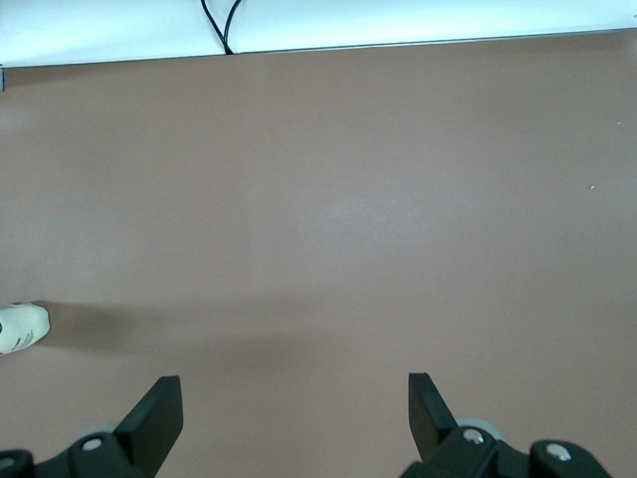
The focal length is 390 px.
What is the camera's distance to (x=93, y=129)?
648 millimetres

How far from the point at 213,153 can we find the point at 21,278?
15.18 inches

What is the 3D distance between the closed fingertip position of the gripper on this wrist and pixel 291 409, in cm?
53.0

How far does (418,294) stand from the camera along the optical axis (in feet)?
2.121

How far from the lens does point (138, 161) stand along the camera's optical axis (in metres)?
0.647

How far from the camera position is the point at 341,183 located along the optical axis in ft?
2.129

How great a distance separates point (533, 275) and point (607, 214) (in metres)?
0.164

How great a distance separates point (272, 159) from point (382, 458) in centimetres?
53.5

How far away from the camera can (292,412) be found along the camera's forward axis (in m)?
0.642

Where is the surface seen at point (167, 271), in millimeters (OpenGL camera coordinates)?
(-257, -52, -644)

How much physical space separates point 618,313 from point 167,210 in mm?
783

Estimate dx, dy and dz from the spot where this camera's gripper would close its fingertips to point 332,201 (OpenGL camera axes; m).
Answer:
(0.031, 0.125, -0.484)

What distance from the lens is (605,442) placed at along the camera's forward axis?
64.4 cm

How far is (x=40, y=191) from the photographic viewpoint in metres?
0.645

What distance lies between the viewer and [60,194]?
2.117 feet

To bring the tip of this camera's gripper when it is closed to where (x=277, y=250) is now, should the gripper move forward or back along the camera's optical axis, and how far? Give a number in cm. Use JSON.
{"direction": "forward", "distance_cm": 48.3}

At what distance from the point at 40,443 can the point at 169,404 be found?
0.709 meters

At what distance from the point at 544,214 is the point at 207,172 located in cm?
57.6

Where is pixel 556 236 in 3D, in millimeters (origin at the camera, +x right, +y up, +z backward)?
(401, 7, -649)

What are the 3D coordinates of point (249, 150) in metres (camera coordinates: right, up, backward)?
(-0.121, 0.151, -0.649)

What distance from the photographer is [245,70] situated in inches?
25.69

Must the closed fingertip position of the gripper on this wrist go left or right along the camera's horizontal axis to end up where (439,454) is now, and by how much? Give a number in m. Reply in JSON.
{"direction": "right", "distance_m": 0.041}
